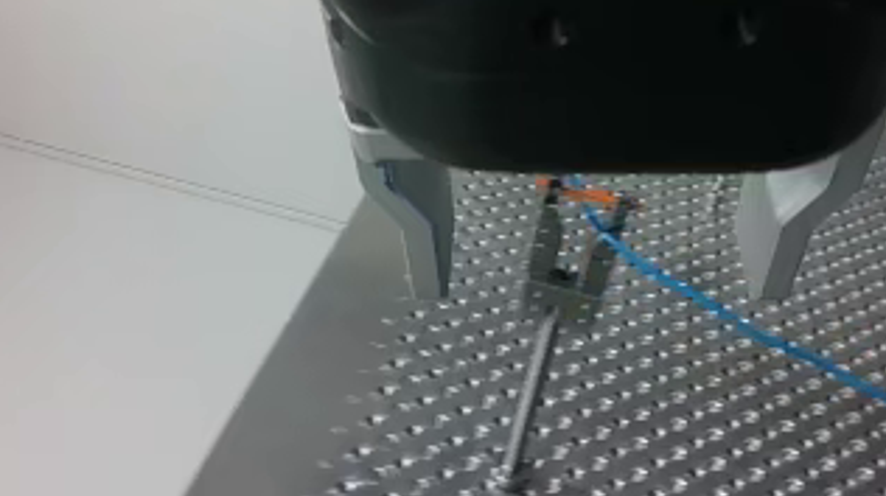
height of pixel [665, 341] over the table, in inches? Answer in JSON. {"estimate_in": 0}
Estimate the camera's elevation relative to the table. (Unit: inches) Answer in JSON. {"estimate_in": 13}
